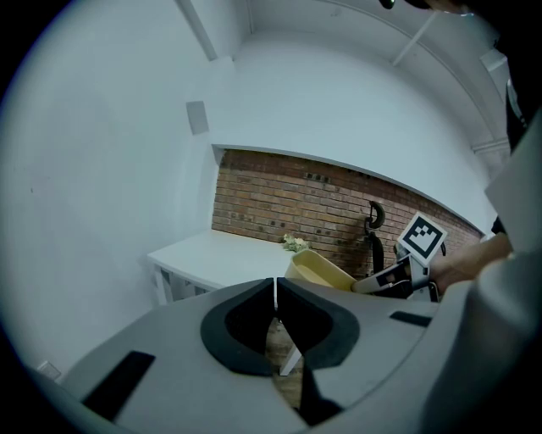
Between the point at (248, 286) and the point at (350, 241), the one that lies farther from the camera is the point at (350, 241).
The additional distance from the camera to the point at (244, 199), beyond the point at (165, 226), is 11 in.
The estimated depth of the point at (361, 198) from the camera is 36 in.
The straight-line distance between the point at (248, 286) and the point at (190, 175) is 38 in.
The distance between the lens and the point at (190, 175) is 31 in.
